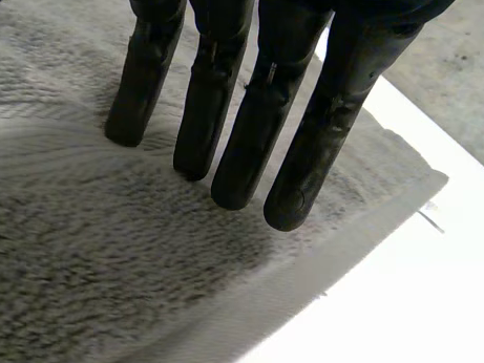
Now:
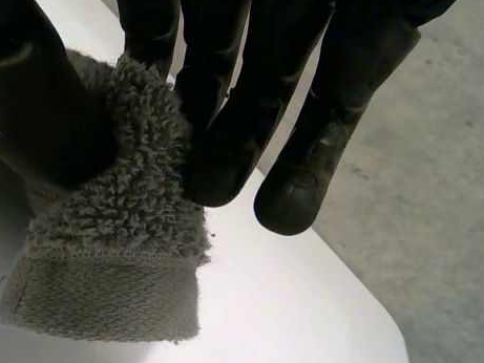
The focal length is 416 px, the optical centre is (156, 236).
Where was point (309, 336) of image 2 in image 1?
out of view
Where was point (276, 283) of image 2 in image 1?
out of view
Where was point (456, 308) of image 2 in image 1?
out of view
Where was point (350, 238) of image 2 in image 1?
out of view
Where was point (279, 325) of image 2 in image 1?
out of view
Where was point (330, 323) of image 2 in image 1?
out of view
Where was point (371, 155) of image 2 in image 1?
out of view
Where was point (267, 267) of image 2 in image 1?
out of view
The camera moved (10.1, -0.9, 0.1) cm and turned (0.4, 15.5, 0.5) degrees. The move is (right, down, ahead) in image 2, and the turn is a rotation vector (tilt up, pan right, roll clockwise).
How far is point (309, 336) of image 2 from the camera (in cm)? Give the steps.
In image 1: out of view, so can't triangulate
Depth by eye ≈ 39.3 cm
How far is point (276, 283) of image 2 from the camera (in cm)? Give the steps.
In image 1: out of view, so can't triangulate
Depth by eye ≈ 41.9 cm
